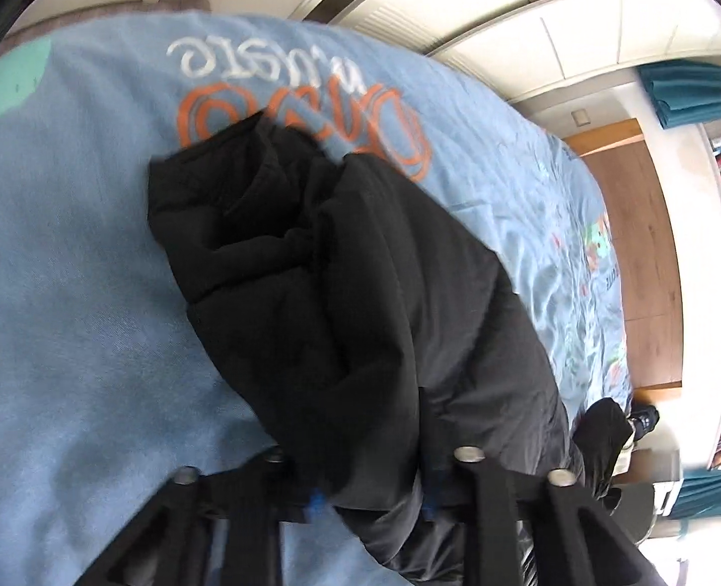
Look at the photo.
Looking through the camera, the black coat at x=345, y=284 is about 9.9 cm away.
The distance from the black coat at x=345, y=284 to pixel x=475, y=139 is 30.8 cm.
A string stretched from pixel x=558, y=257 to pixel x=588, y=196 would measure 81.5 cm.
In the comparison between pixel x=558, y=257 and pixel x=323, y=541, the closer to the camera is pixel x=323, y=541.
